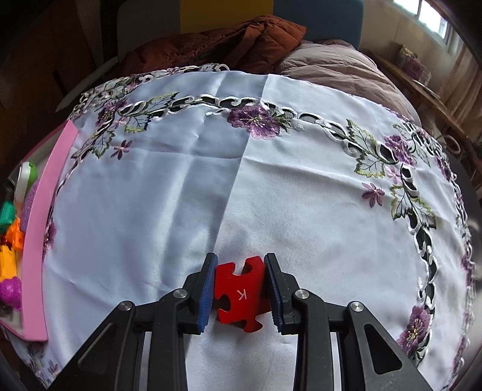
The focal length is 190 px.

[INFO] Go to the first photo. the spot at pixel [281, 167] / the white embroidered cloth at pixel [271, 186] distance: 0.023 m.
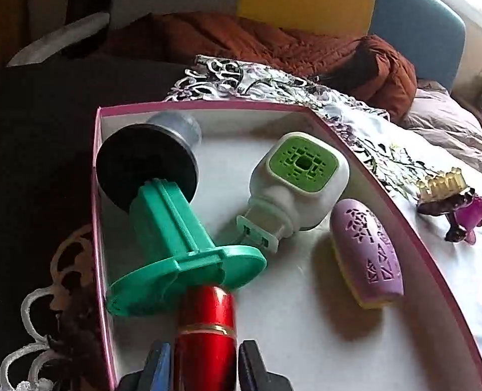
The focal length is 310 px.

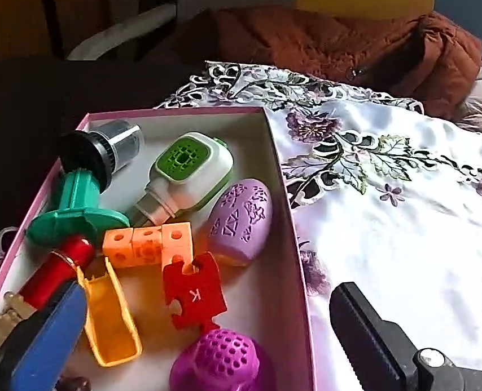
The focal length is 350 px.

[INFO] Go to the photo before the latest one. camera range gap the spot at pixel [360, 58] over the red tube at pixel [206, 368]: 0.541 m.
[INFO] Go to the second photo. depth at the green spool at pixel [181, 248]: 0.125 m.
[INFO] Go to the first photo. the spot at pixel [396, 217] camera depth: 0.137 m.
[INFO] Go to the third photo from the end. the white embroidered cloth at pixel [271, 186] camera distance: 0.148 m.
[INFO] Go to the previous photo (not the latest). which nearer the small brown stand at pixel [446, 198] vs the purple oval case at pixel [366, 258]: The purple oval case.
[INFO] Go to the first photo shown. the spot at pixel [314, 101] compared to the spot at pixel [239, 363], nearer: The spot at pixel [239, 363].
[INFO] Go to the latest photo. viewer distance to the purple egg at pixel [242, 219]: 0.230 m.
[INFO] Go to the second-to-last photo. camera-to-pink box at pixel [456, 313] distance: 0.146 m.
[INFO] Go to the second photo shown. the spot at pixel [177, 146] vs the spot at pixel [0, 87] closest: The spot at pixel [177, 146].
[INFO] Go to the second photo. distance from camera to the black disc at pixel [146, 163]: 0.157 m.
